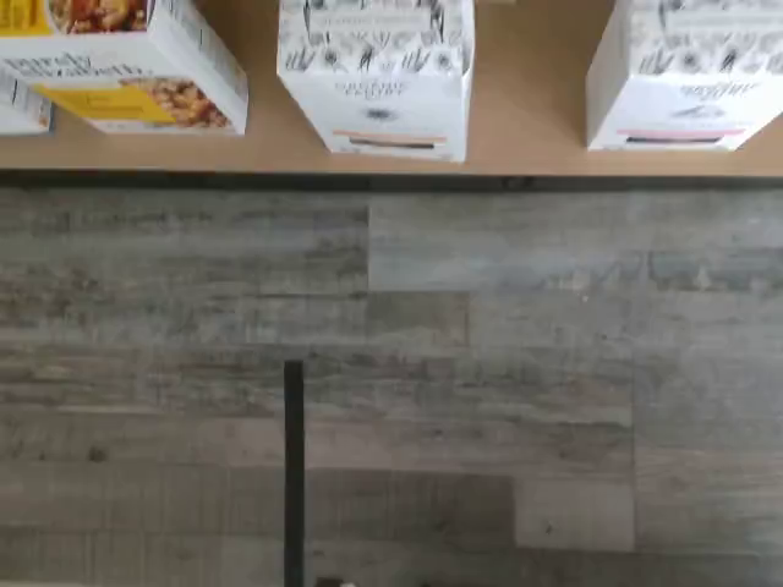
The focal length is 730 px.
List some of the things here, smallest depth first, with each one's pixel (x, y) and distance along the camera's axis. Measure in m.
- white patterned box: [663, 73]; 0.451 m
- white patterned box: [378, 77]; 0.471 m
- white yellow cereal box: [116, 65]; 0.506 m
- white yellow cereal box: [22, 110]; 0.629 m

